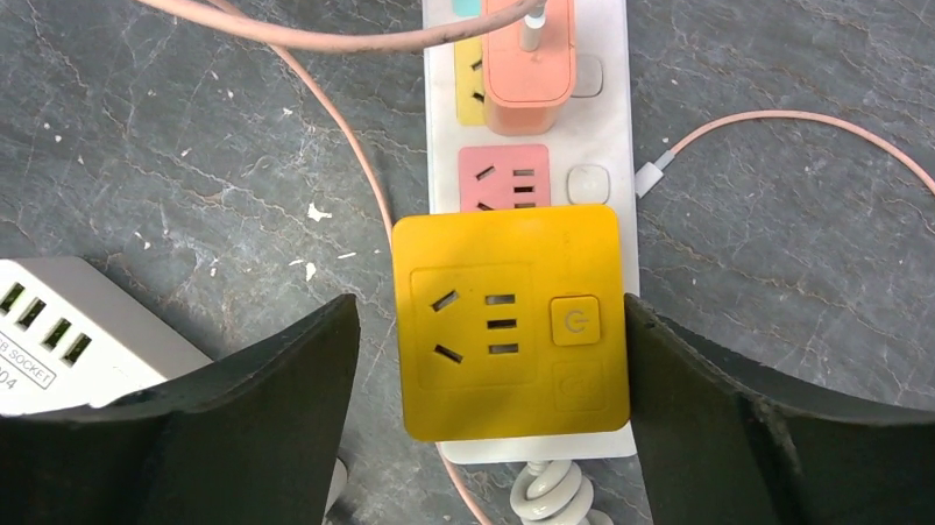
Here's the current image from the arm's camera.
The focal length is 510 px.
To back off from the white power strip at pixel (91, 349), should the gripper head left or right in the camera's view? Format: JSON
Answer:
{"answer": "right"}
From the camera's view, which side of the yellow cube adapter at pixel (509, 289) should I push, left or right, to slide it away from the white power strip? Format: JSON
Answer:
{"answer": "left"}
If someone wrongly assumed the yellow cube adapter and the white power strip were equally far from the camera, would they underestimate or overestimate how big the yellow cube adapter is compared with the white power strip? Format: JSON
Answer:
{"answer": "overestimate"}
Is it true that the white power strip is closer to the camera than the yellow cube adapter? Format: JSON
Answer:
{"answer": "no"}
